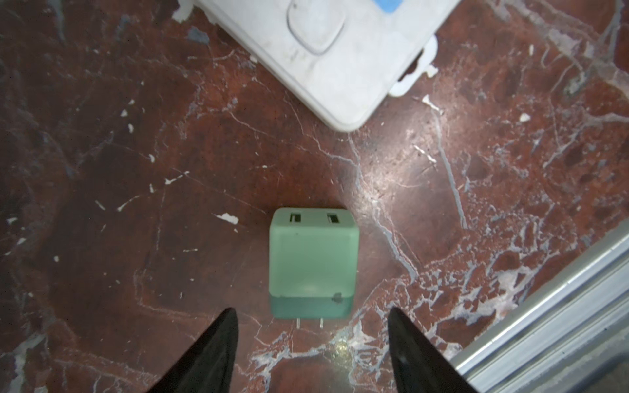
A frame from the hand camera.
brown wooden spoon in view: no
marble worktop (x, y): [136, 171]
